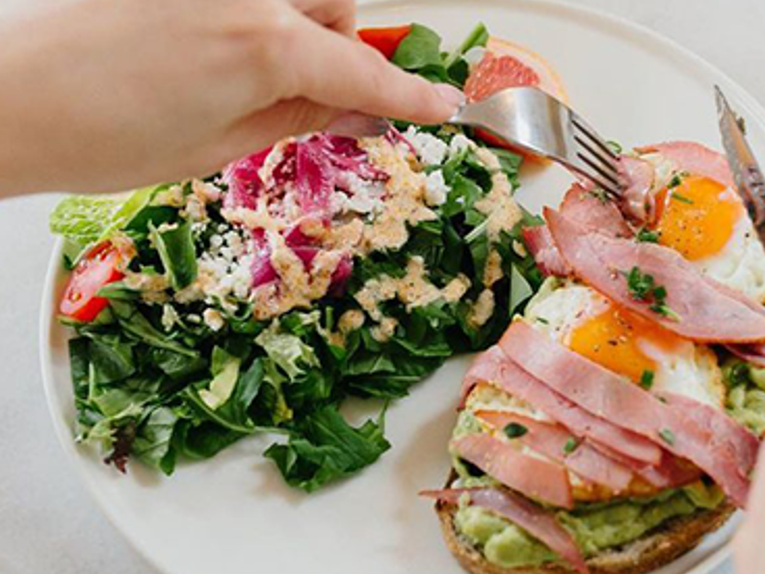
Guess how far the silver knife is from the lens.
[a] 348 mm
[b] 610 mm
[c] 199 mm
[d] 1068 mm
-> [b] 610 mm
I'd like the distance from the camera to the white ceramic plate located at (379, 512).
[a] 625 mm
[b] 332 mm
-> [a] 625 mm
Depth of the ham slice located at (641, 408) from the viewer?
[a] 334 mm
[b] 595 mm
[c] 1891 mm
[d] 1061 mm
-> [b] 595 mm
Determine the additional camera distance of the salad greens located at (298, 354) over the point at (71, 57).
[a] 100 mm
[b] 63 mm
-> [a] 100 mm
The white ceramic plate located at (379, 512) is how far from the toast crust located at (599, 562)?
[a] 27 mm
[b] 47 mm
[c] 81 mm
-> [c] 81 mm
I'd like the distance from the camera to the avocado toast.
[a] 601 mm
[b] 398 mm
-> [a] 601 mm
